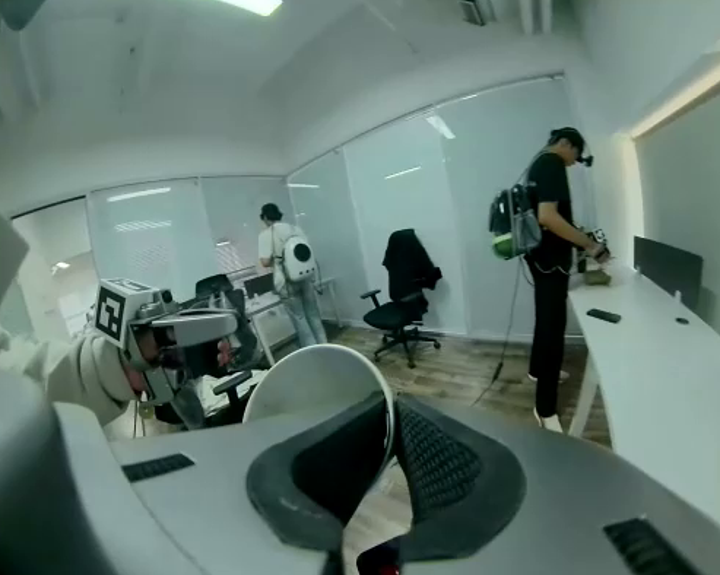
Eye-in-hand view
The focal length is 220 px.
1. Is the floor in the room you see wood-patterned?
Yes, it is
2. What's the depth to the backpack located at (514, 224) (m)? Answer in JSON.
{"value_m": 0.97}
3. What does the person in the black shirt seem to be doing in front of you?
Handling something at a desk
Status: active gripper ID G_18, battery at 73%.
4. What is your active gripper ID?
G_18
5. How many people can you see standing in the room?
There are two people standing.
